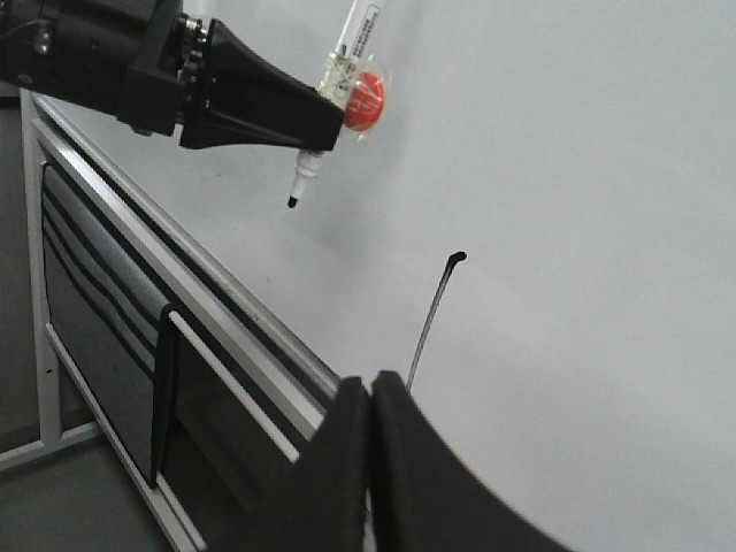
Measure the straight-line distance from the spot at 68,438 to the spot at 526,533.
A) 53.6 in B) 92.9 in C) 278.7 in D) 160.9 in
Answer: A) 53.6 in
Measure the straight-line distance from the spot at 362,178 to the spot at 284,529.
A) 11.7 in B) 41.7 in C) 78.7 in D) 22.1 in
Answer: A) 11.7 in
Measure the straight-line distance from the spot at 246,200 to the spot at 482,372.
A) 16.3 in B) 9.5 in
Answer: B) 9.5 in
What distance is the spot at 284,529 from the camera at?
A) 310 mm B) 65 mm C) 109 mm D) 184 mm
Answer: B) 65 mm
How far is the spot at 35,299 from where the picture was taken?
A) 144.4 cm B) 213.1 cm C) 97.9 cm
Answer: C) 97.9 cm
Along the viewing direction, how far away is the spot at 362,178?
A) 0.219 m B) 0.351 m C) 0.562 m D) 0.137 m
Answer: B) 0.351 m
